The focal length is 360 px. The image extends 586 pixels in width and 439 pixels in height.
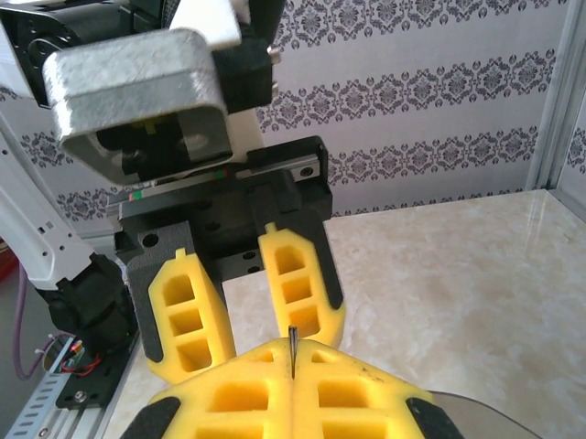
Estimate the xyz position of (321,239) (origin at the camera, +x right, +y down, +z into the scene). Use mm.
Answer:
(11, 6, 137)

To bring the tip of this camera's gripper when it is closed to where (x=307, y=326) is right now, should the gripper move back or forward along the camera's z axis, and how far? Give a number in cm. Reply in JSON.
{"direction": "forward", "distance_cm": 4.0}

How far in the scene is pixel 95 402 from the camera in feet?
1.450

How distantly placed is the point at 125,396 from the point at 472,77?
0.727 m

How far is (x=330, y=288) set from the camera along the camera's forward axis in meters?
0.131

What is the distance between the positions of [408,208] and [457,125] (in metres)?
0.176

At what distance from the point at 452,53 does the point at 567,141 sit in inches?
10.80

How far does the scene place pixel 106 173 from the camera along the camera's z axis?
0.104 m

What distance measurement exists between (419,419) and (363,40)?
0.634 m

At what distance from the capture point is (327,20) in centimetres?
57.2

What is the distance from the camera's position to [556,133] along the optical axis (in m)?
0.654

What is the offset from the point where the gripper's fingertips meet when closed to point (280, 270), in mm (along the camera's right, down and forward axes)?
(-5, -17, 44)

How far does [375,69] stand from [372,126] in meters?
0.102

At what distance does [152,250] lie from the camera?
0.135 meters

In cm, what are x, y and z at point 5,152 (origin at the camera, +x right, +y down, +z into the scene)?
(-30.5, -7.5, 37.6)

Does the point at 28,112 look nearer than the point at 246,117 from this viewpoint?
No

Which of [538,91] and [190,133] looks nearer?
[190,133]

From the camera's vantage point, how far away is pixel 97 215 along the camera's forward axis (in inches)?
30.51

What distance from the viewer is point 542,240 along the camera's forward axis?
0.560m

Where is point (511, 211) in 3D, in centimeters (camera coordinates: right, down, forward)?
(38.6, -2.1, 63.3)

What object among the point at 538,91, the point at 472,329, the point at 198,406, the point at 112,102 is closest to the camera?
the point at 198,406

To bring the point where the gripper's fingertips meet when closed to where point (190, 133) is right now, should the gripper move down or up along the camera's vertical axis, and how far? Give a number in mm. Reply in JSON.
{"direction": "up", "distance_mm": 60}

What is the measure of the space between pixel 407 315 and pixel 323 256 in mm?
397

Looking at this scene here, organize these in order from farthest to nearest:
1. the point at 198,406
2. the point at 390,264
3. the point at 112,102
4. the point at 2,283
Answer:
the point at 2,283
the point at 390,264
the point at 112,102
the point at 198,406

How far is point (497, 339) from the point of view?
0.434m

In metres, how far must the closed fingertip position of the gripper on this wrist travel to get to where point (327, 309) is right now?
0.037

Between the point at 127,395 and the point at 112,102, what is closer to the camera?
the point at 112,102
